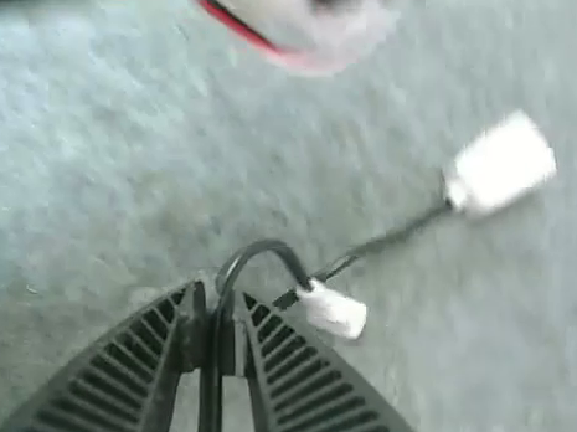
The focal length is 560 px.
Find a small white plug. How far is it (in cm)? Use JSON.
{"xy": [333, 308], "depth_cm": 24.5}
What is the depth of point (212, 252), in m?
0.243
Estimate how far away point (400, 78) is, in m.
0.305
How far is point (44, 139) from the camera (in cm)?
23.7
